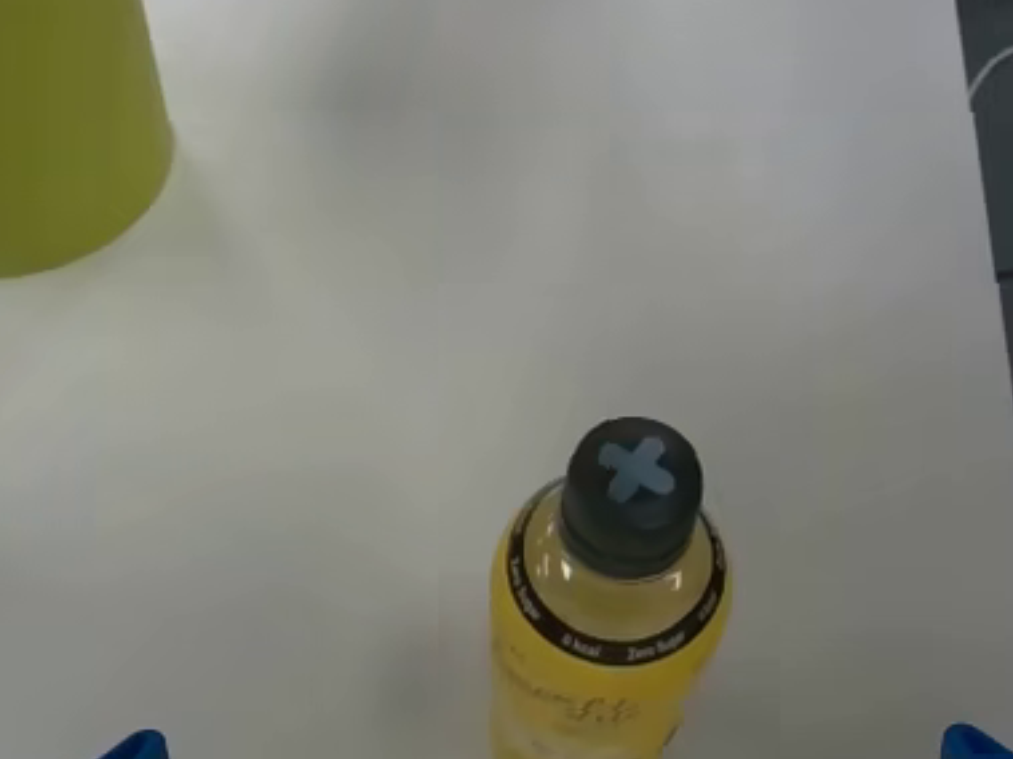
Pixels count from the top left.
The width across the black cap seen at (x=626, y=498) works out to 2.9 cm.
